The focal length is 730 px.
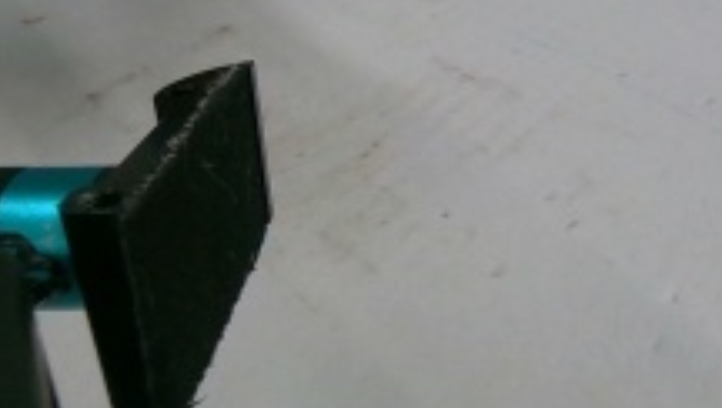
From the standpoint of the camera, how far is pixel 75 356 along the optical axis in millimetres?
242

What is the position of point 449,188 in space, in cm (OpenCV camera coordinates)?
(3.3, -0.6, 26.3)

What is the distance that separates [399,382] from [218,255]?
0.419 feet

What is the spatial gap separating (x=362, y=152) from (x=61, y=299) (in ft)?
0.672

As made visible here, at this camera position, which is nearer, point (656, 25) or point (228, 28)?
point (656, 25)

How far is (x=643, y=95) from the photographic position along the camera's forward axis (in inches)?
11.08

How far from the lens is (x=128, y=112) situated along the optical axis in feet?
1.075

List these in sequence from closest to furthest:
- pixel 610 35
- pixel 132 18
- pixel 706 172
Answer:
pixel 706 172, pixel 610 35, pixel 132 18

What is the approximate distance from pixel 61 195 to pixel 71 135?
25.0cm

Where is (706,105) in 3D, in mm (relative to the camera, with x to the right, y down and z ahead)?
(138, -39, 271)

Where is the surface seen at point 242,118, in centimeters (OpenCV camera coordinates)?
(-1.7, -1.3, 10.8)

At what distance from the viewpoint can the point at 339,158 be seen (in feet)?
0.935

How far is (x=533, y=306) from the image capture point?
0.731 ft

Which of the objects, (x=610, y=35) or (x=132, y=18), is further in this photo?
(x=132, y=18)

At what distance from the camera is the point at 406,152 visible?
28.2cm

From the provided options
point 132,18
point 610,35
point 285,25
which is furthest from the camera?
point 132,18

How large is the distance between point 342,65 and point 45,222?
251 millimetres

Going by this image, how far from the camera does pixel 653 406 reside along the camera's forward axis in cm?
19.4

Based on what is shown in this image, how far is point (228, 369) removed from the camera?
228 millimetres

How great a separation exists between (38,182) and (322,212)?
0.176m

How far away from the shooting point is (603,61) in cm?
30.0

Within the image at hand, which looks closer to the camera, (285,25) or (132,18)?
(285,25)

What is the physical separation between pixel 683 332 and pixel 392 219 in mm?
104
